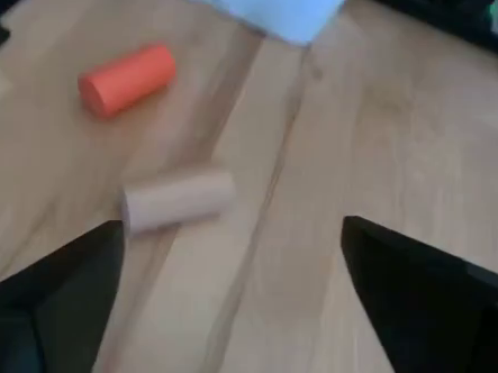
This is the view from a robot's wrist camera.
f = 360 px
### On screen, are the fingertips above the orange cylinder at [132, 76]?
No.

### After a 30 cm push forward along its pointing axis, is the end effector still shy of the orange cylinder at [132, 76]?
No.

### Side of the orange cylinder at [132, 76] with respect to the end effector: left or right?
Left.

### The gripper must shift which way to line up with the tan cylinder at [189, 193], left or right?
Left.

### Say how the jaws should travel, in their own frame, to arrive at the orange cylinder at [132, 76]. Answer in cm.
Left by 5.1 cm, then up by 3.2 cm, then forward by 14.0 cm.

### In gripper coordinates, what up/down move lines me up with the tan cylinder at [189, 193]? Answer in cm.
Down by 2.3 cm.

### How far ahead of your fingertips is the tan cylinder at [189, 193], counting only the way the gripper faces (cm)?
Around 8.3 cm.

